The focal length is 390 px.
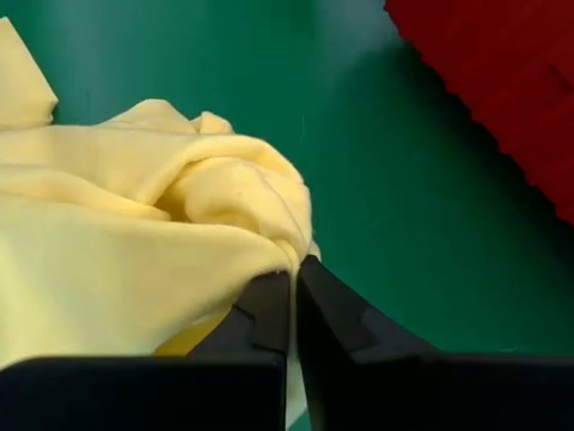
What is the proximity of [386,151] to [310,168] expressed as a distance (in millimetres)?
73

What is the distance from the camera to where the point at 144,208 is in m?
0.129

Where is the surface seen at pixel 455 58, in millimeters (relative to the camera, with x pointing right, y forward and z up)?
(139, 335, 131)

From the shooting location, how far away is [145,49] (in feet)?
0.888

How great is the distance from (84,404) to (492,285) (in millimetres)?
303

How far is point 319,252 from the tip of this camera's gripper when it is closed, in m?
0.138

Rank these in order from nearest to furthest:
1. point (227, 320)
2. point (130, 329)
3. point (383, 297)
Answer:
1. point (227, 320)
2. point (130, 329)
3. point (383, 297)

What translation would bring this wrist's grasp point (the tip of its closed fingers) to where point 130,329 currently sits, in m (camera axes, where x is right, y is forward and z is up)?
(-0.047, 0.004, -0.016)

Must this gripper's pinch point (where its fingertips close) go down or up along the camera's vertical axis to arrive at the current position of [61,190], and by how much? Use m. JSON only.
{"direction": "up", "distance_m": 0.028}

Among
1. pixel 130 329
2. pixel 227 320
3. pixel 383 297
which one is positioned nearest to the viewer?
pixel 227 320

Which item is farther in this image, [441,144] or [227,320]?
[441,144]

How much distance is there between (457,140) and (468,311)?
153 millimetres

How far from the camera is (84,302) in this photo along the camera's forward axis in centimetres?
12.2

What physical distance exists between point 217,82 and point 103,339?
214 mm

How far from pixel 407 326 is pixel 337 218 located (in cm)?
8.0

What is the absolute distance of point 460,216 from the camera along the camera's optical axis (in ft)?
1.008

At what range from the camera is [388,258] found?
10.44 inches

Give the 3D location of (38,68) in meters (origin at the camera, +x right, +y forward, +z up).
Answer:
(-0.159, 0.233, 0.094)

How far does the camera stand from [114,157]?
0.474 feet

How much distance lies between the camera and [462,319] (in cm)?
26.4

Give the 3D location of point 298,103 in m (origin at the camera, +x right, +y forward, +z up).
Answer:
(0.008, 0.301, 0.086)

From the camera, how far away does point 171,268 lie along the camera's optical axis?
10.9cm

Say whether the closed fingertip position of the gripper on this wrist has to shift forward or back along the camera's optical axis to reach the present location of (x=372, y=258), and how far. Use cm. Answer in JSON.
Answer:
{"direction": "forward", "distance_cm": 15.1}

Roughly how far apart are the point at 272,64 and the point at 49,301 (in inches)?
9.77

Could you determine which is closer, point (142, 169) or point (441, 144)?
point (142, 169)

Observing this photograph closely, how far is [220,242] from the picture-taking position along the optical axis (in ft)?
0.334

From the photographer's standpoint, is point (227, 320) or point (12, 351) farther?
point (12, 351)
